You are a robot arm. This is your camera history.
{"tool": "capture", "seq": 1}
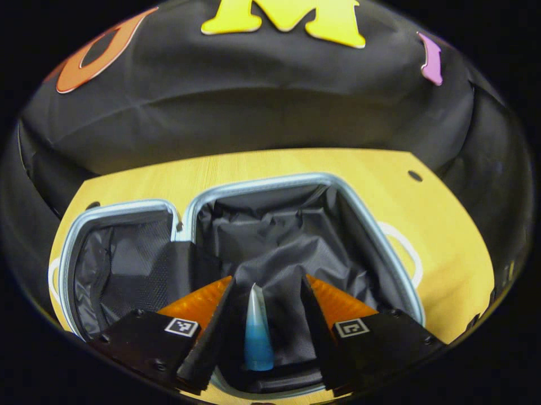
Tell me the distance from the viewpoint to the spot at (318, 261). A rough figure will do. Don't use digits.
Twenty-one centimetres.
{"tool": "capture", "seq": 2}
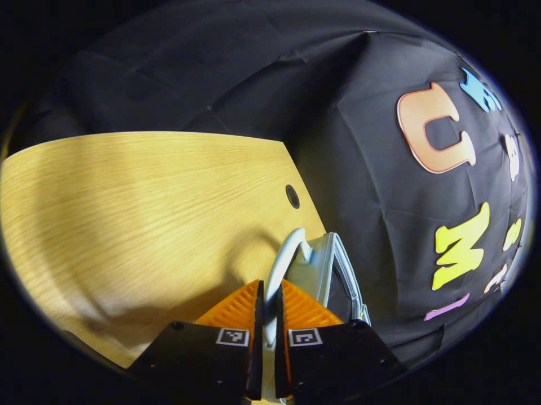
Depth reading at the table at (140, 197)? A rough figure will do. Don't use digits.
Nine centimetres.
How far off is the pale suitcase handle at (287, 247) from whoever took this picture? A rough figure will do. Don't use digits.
Fourteen centimetres.
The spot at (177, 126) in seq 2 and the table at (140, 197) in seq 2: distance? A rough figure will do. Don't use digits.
Forty-three centimetres.
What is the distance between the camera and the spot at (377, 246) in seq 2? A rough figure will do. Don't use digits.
Forty-three centimetres.
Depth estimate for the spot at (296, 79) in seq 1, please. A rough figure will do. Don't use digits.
Twenty-six centimetres.
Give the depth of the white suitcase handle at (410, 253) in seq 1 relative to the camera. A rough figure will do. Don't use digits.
Twenty-three centimetres.
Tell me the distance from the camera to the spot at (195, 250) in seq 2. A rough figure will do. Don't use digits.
Eleven centimetres.
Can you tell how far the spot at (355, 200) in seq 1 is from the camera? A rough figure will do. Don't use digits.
Twenty-two centimetres.
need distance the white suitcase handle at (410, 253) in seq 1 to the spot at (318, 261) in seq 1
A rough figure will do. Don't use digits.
Eighteen centimetres.
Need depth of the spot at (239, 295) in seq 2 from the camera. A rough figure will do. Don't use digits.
Eleven centimetres.
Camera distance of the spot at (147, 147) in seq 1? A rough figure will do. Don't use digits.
Thirty-one centimetres.
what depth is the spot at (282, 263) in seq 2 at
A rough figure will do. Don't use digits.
Thirteen centimetres.
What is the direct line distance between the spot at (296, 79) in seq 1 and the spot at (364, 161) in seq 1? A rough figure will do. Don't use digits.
Twenty-eight centimetres.
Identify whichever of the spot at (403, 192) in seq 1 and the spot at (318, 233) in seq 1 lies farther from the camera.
The spot at (403, 192) in seq 1.
